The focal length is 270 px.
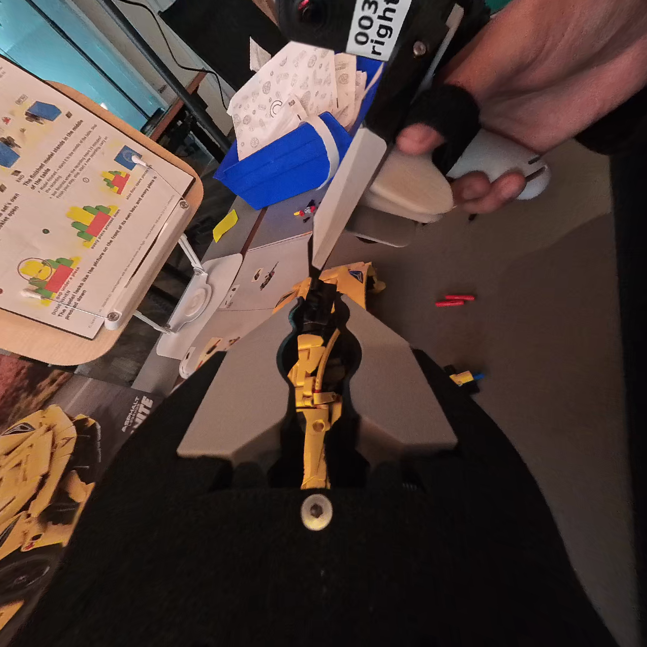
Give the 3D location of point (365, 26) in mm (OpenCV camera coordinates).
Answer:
(25, -180, 164)

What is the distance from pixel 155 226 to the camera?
0.395 m

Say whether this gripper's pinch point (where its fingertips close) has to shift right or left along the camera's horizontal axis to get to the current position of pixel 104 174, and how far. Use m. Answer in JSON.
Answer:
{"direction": "left", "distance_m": 0.303}

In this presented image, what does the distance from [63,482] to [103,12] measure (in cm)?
506.9

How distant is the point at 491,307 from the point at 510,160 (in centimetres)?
11.0

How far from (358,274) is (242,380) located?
201 mm

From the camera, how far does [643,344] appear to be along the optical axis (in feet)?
0.523

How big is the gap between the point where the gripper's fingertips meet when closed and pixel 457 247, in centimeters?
19.0

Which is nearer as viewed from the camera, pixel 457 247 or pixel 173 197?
pixel 457 247

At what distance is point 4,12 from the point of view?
2733mm

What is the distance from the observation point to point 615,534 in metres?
0.141

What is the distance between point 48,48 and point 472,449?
5.107m

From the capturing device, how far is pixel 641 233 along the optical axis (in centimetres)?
18.1

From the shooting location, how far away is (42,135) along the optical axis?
0.347 m

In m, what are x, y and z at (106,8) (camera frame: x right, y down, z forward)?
(-0.386, -0.560, 0.482)

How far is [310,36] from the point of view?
17.1 cm

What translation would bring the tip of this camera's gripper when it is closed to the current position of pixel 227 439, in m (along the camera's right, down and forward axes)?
(-0.023, 0.043, -0.087)

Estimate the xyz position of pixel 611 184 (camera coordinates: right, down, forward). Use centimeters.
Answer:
(23.2, -11.2, 21.9)

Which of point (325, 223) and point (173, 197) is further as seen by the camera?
point (173, 197)

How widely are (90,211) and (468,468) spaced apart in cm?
49.3

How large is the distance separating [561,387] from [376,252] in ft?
0.717

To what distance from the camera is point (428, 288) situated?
0.268m

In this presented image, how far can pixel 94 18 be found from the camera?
3035 mm

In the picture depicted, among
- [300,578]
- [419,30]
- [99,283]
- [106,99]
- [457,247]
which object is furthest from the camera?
[106,99]

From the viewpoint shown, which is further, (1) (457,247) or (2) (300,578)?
(1) (457,247)

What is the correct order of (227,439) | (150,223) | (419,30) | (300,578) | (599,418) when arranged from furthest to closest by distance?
(150,223), (599,418), (419,30), (227,439), (300,578)

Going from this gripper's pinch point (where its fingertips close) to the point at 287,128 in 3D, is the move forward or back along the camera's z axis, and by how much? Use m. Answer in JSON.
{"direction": "forward", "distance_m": 0.308}
